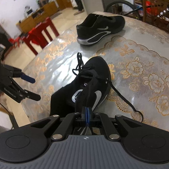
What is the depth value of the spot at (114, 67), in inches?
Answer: The depth is 13.4 in.
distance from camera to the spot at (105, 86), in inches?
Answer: Maybe 10.6 in.
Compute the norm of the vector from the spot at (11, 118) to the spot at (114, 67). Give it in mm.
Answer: Close to 1695 mm.
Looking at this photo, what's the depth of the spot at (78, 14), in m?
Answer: Around 2.359 m.
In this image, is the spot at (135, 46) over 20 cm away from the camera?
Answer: yes
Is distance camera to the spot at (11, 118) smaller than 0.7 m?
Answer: no
